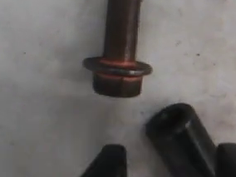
How far away from the viewer does the short black sleeve at (184, 154) sit?
Roughly 123 mm.
How far away from the viewer does the spot at pixel (6, 35) sit?
Roughly 118 mm.
How far away from the viewer does the spot at pixel (166, 1) sit?
Roughly 124 mm.
